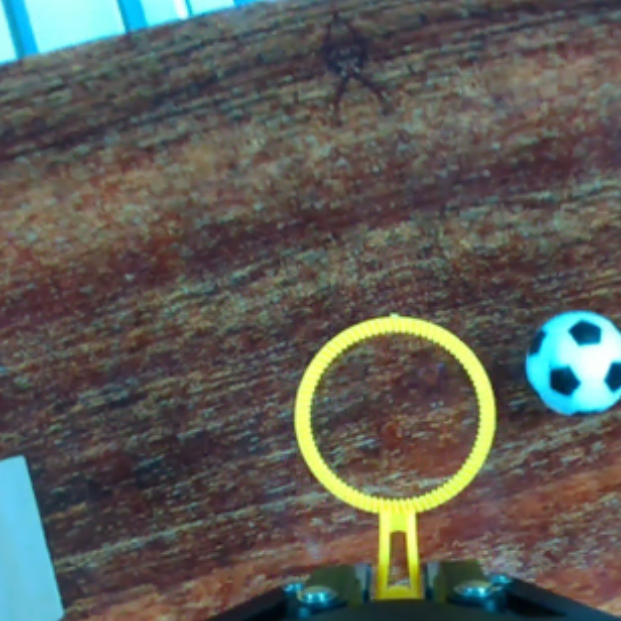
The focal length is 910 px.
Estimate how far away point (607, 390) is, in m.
0.296
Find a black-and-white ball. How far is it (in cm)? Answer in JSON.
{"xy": [577, 363], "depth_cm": 29.4}
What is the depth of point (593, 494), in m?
0.328
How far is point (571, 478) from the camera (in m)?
0.327
